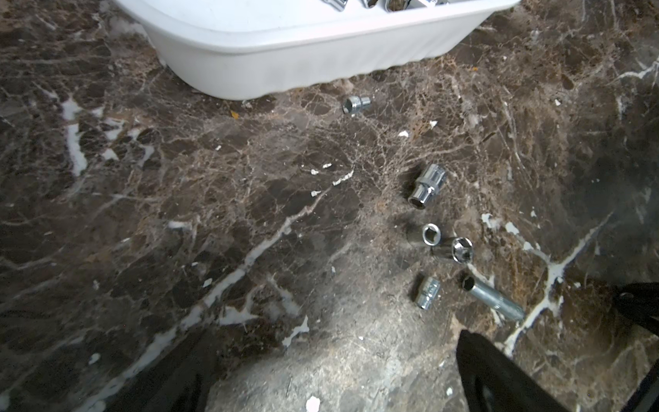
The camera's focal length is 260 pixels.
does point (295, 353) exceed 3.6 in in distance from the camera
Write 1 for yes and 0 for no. 1
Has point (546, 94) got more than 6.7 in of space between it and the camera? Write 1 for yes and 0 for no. 1
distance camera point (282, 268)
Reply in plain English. The depth is 6.0 in.
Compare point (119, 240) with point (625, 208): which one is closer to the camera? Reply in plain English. I'd say point (119, 240).
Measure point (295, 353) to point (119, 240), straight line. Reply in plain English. Best guess: 4.2 in.
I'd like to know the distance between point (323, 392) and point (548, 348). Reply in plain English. roughly 6.7 in
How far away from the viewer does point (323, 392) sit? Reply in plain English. Approximately 5.8 in.
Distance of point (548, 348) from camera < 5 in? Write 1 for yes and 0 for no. 0
